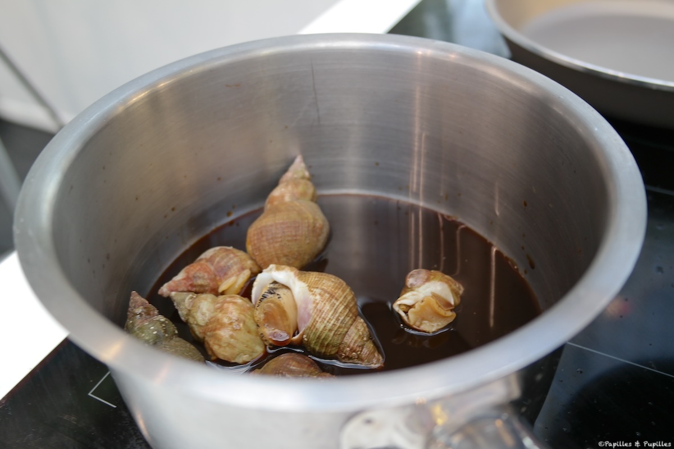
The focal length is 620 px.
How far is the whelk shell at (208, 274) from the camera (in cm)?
30.8
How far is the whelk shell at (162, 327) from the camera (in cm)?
27.8
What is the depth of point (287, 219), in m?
0.314
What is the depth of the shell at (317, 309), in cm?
28.5
